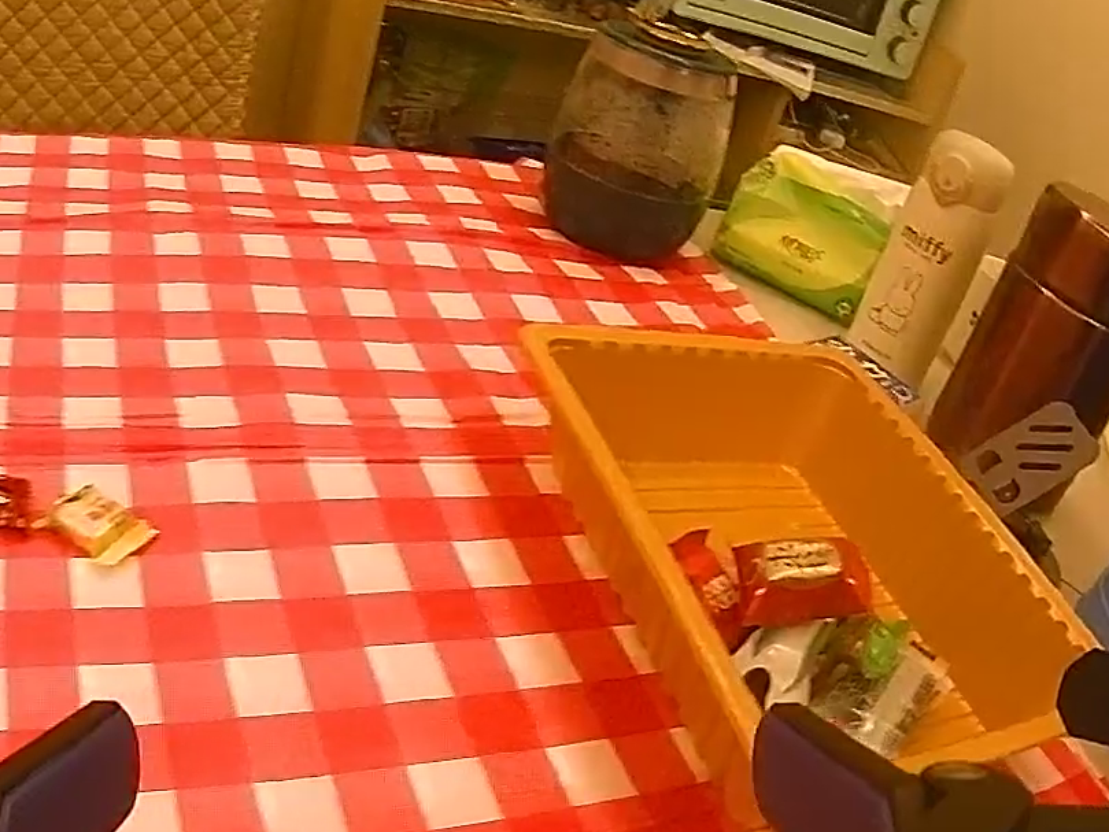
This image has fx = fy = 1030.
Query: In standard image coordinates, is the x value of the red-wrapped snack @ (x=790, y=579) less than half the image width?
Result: No
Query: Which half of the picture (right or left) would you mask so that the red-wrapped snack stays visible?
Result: Left
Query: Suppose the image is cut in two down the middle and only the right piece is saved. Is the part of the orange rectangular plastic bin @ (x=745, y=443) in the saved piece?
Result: Yes
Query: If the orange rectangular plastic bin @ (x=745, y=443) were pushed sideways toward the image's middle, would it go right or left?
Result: Left
